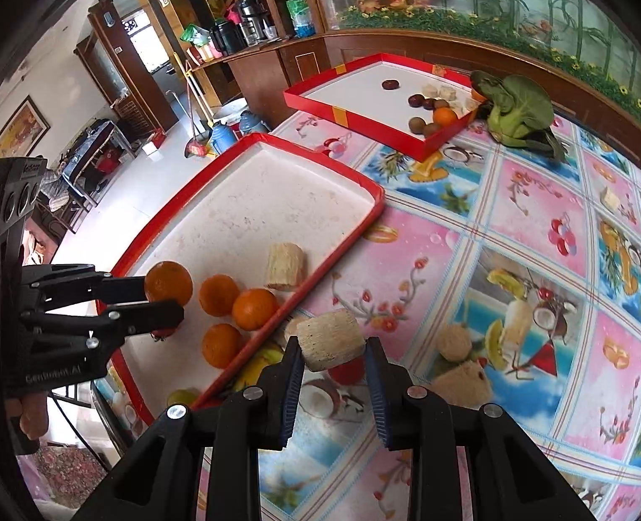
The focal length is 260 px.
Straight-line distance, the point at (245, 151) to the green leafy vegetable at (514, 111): 35.2 cm.
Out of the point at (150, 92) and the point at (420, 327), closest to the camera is the point at (420, 327).
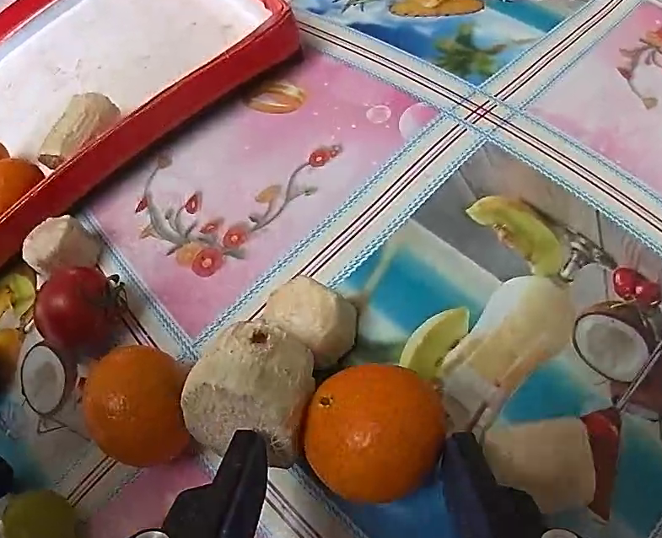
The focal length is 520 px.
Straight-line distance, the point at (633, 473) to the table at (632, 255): 7.1 cm.
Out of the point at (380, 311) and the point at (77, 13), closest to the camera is the point at (380, 311).
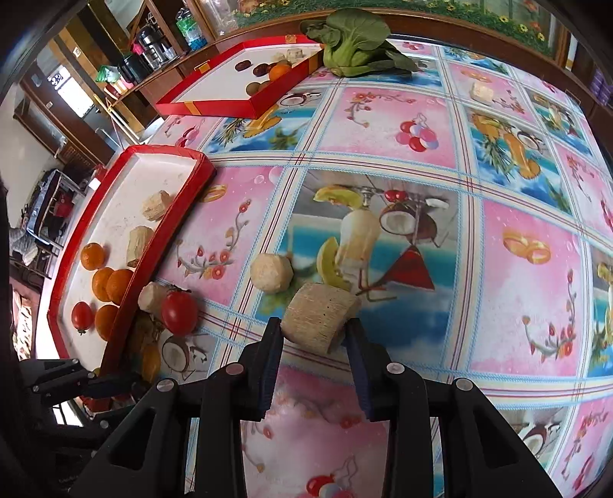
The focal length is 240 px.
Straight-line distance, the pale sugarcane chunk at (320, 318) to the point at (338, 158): 14.2 cm.
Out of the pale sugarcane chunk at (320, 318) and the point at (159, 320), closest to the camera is the pale sugarcane chunk at (320, 318).
